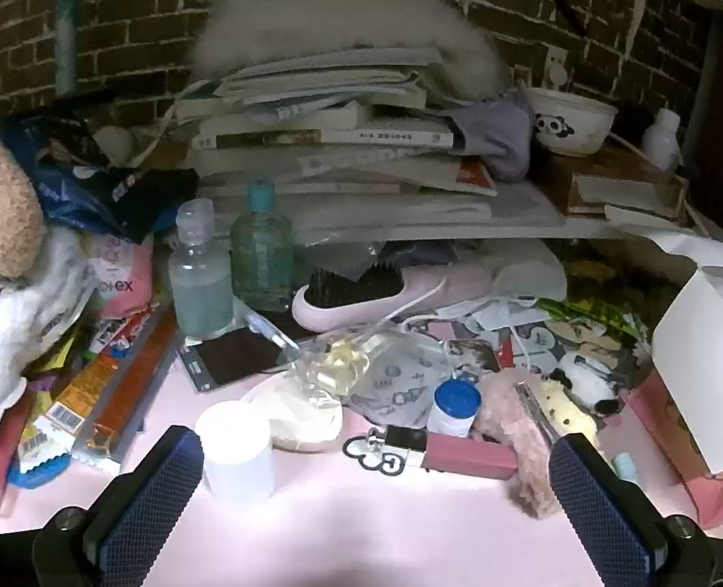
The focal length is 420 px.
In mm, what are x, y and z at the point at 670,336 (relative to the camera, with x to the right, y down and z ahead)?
(217, 27, 236)

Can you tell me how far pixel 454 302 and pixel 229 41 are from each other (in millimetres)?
364

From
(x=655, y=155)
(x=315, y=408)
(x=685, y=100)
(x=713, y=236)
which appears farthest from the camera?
(x=685, y=100)

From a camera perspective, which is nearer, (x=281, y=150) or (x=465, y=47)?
(x=281, y=150)

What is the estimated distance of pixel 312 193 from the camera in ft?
1.196

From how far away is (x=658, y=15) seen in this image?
51.6 cm

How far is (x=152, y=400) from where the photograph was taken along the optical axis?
0.861 ft

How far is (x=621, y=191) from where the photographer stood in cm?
36.9

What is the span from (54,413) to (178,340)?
0.392ft

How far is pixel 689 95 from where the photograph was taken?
60.3 cm

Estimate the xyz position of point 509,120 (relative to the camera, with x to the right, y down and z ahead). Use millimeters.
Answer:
(151, -181, 390)

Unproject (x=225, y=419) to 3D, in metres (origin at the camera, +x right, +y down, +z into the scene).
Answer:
(-0.070, 0.064, 0.201)

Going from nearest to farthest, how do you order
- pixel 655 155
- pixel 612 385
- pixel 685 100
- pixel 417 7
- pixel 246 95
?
1. pixel 612 385
2. pixel 246 95
3. pixel 417 7
4. pixel 655 155
5. pixel 685 100

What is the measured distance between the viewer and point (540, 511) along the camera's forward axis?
0.698 ft

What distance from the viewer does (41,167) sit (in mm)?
233

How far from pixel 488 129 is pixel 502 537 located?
0.366 metres

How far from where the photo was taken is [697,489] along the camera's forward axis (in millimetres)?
210

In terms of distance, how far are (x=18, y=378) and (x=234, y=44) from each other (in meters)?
0.379

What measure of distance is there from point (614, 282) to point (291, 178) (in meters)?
0.389

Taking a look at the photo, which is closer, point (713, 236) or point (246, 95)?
point (246, 95)

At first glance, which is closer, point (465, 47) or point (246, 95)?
point (246, 95)

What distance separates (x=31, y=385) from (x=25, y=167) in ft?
0.525

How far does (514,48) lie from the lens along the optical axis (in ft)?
1.896
